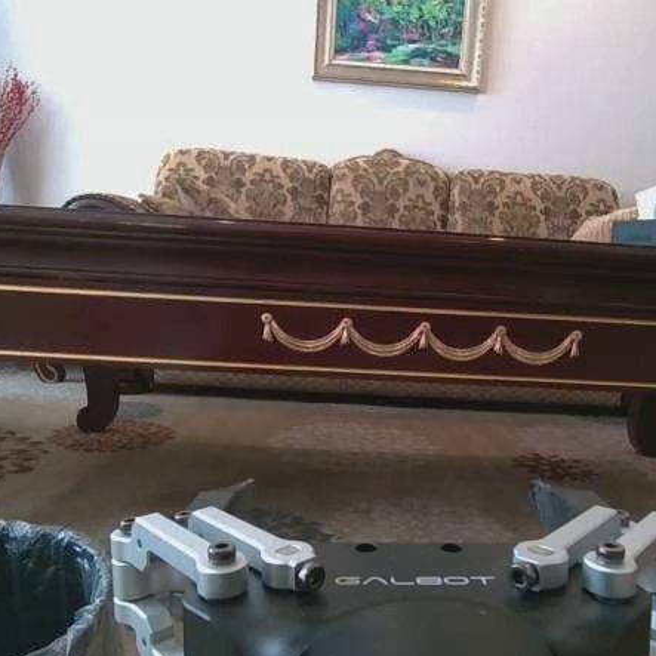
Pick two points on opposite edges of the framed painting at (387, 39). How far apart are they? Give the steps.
Actual size ~ 77.6 cm
Endpoints: (316, 35), (482, 46)
Apparent size = sqrt((482 - 316)**2 + (46 - 35)**2) = 166 px
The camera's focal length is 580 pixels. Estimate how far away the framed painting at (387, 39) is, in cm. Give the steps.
Distance from the camera = focal length * actual size / apparent size = 580 * 77.6 / 166 = 271.1 cm
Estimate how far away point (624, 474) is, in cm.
142.3
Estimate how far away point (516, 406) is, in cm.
205.4
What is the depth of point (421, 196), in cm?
253.0
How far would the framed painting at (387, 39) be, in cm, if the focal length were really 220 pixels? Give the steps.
Distance from the camera = focal length * actual size / apparent size = 220 * 77.6 / 166 = 102.8 cm
